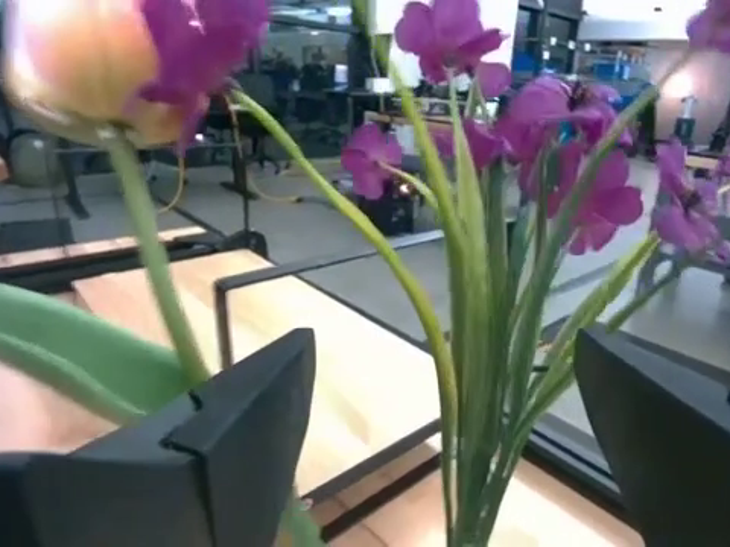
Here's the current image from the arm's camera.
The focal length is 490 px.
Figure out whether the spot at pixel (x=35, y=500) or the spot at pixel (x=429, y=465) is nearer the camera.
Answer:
the spot at pixel (x=35, y=500)
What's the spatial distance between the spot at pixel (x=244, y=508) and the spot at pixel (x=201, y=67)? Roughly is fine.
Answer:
approx. 8 centimeters
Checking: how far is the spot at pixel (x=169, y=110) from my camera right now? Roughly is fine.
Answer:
approx. 10 centimeters
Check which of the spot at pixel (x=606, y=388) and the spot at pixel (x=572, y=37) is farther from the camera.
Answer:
the spot at pixel (x=572, y=37)
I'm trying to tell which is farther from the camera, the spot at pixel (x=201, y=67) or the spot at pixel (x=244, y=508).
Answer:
the spot at pixel (x=201, y=67)
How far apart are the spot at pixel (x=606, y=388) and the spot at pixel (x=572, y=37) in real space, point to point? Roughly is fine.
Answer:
approx. 467 centimeters
